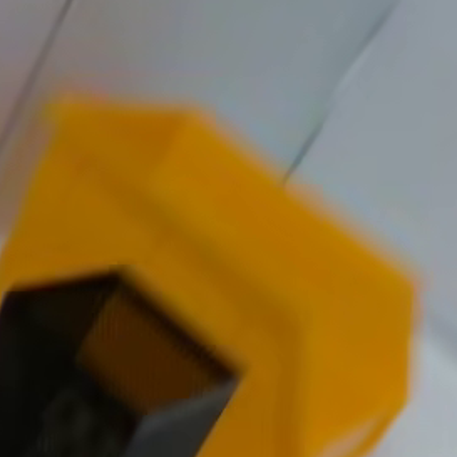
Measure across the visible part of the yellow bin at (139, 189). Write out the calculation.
True span ≈ 23.2 cm
Edge pixels: (34, 178), (376, 441)
Span in pixels = sqrt((376 - 34)^2 + (441 - 178)^2) = 431 px
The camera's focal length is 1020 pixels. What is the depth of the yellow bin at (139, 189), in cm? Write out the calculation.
Distance from the camera = focal length * true span / span in pixels = 1020 * 23.2 / 431 = 54.9 cm
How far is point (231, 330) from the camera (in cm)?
48.3
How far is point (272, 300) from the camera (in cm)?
46.9
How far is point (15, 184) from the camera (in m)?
0.614
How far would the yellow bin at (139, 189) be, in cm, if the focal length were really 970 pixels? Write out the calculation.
Distance from the camera = focal length * true span / span in pixels = 970 * 23.2 / 431 = 52.2 cm
